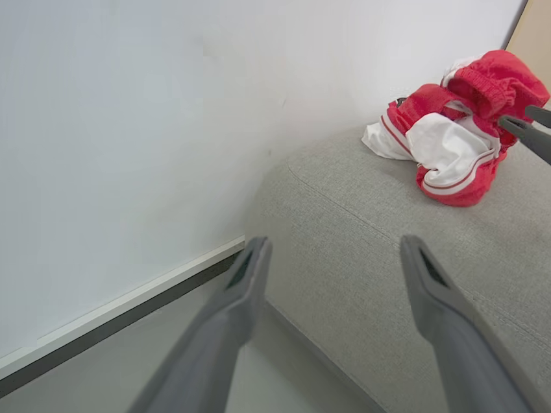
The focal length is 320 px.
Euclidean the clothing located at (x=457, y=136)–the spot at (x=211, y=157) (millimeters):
364
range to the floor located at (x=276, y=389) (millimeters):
516
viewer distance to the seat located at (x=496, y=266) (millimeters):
295
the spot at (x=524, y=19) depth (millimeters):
1046
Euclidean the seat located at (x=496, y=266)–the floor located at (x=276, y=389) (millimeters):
400
